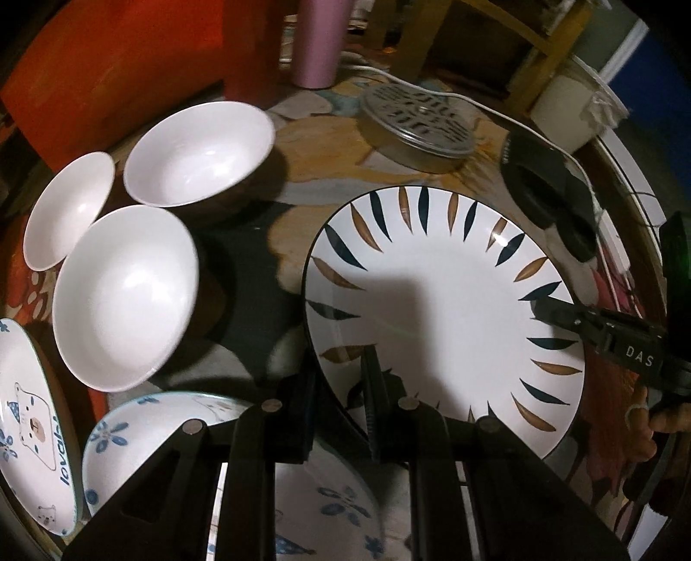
[request] For this image, determine the depth of pixel column 549, row 251. Roughly is fine. Answer in a sentence.
[reply] From the viewpoint of this photo, pixel column 549, row 251 is 26 cm away.
[request] quick check: pixel column 188, row 412 or pixel column 433, row 129 closer to cam? Answer in a sentence.
[reply] When pixel column 188, row 412 and pixel column 433, row 129 are compared by distance to the camera, the closer is pixel column 188, row 412.
[request] In this picture, how far from the camera is pixel column 278, row 408? Roughly is fine. Answer in a sentence.
[reply] Seen from the camera, pixel column 278, row 408 lies at a depth of 7 cm.
[request] Which has more distance from the camera: pixel column 136, row 329 or pixel column 447, row 237? Answer in a sentence.
[reply] Between pixel column 447, row 237 and pixel column 136, row 329, the greater distance from the camera belongs to pixel column 447, row 237.
[request] In this photo, does pixel column 280, row 159 lie less than 10 cm from the point the shot was taken from? True or false?
[reply] False
[request] Taking depth into account, what's the distance between pixel column 433, row 129 and pixel column 280, row 159? Roughly is fine. Answer in a sentence.
[reply] The straight-line distance between pixel column 433, row 129 and pixel column 280, row 159 is 15 cm.
[request] Estimate how far pixel column 278, row 408 lies from pixel column 136, row 329 in the physical scene. Roughly is fine. Answer in a sentence.
[reply] distance from pixel column 136, row 329 to pixel column 278, row 408 is roughly 12 cm
